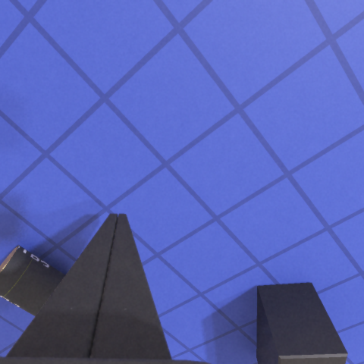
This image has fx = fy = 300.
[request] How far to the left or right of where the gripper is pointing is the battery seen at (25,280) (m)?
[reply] Left 0.065 m.
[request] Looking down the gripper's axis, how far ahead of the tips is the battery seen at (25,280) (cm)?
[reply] 0.7 cm.
